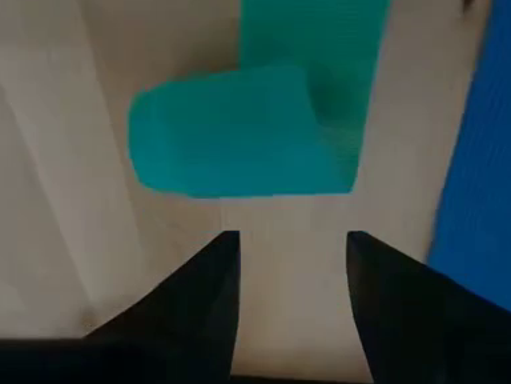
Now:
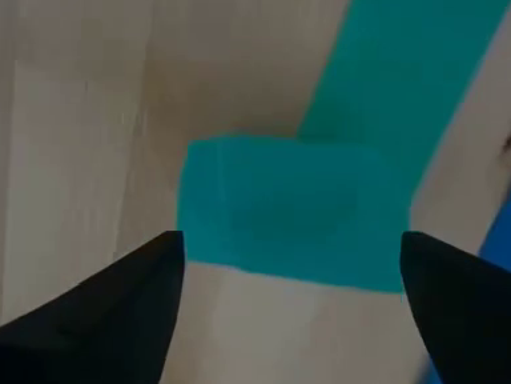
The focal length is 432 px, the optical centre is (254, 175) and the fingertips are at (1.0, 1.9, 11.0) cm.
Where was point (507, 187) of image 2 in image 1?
[478, 47]
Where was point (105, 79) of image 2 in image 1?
[59, 44]
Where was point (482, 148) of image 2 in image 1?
[440, 12]
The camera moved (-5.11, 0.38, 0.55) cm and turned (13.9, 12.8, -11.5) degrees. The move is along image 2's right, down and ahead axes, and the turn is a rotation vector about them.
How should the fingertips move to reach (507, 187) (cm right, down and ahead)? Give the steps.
Match in image 1: (478, 47)
Lens distortion: small
Corrected for the turn = (478, 47) rotated by (-13.9, -12.8, 11.5) degrees = (371, 193)
Shift in x = 371 - 507 = -136 px
Pixels from centre = 371 - 254 = 117 px
Depth = (focal length · move right - pixels from centre · move ahead) / shift = (432 · (-5.11) - 117 · 0.55) / (-136) = (-2207.52 - 64.35) / (-136) = -2271.87 / (-136) = 16.7 cm
Right of the camera = (x - centre x) · depth / focal length = (507 - 254) · 16.7 / 432 = 9.8 cm
Down from the camera = (y - centre y) · depth / focal length = (187 - 175) · 16.7 / 432 = 0.5 cm
Offset = (right, down, depth) - fingertips = (9.8, 0.5, 16.7) - (1.0, 1.9, 11.0) = (8.8, -1.4, 5.7) cm
Between the fingers? no
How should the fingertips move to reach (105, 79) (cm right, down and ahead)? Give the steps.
Match in image 1: (59, 44)
Lens distortion: small
Corrected for the turn = (59, 44) rotated by (-13.9, -12.8, 11.5) degrees = (-33, 95)
Shift in x = -33 - 105 = -138 px
Pixels from centre = -33 - 254 = -287 px
Depth = (focal length · move right - pixels from centre · move ahead) / shift = (432 · (-5.11) - (-287) · 0.55) / (-138) = (-2207.52 - (-157.85)) / (-138) = -2049.67 / (-138) = 14.9 cm
Right of the camera = (x - centre x) · depth / focal length = (105 - 254) · 14.9 / 432 = -5.1 cm
Down from the camera = (y - centre y) · depth / focal length = (79 - 175) · 14.9 / 432 = -3.3 cm
Offset = (right, down, depth) - fingertips = (-5.1, -3.3, 14.9) - (1.0, 1.9, 11.0) = (-6.1, -5.2, 3.9) cm
Between the fingers? no
